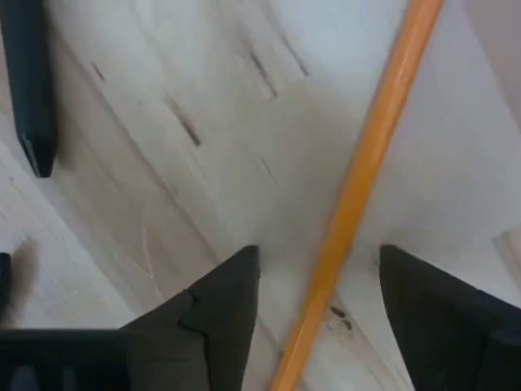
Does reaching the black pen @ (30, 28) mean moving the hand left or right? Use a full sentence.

In this image, the black pen @ (30, 28) sits on the gripper's left.

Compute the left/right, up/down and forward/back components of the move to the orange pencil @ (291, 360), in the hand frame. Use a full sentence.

To bring the fingertips to the orange pencil @ (291, 360), the gripper must move 0.9 cm to the left, 2.6 cm down and 1.5 cm back.

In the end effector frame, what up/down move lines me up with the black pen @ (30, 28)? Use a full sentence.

The up/down move of the end effector in its own frame that lines it up with the black pen @ (30, 28) is 6.4 cm up.

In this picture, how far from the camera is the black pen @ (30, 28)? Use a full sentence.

The black pen @ (30, 28) is at a depth of 8.3 cm.

